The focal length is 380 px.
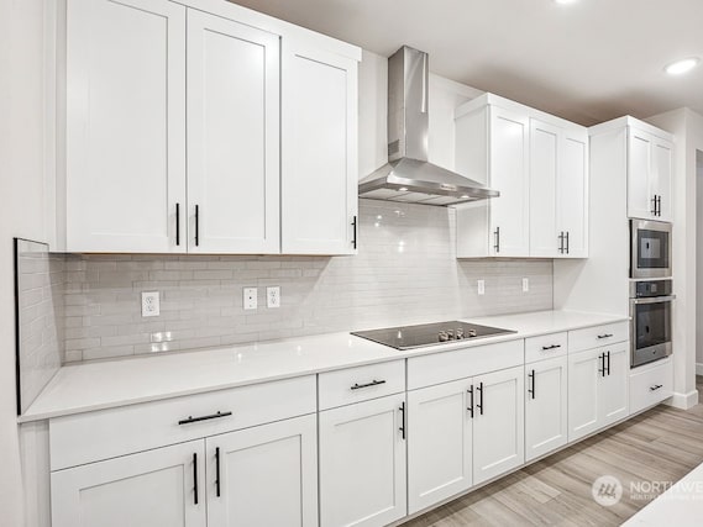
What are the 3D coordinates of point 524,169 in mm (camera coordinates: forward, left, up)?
(2876, -1302, 707)

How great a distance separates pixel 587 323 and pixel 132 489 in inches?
114

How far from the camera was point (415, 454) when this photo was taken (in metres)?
1.91

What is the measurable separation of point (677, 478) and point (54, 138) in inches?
145

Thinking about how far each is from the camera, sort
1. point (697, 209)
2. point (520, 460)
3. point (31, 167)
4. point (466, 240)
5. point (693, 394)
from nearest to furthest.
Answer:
point (31, 167) < point (520, 460) < point (466, 240) < point (693, 394) < point (697, 209)

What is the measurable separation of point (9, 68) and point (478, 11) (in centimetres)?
216

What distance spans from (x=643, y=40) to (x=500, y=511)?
297 cm

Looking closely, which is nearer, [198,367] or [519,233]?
[198,367]

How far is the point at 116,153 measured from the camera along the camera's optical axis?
149 cm

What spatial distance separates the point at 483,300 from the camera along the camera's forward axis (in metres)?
3.11

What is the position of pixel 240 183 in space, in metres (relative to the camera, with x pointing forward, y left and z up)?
(1.73, 0.51, 0.37)

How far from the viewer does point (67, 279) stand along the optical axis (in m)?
1.68

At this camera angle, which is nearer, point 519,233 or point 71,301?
point 71,301

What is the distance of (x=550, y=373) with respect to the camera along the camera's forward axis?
2513mm

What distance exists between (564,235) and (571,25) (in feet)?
5.13

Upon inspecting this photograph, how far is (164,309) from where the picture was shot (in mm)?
1877

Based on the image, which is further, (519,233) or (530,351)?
(519,233)

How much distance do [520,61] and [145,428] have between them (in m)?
3.05

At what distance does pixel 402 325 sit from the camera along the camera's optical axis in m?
2.66

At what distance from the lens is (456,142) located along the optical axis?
2925mm

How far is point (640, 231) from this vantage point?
3178 millimetres

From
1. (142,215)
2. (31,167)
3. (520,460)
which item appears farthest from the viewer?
(520,460)

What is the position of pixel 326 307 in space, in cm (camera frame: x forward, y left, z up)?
(236, 15, -28)
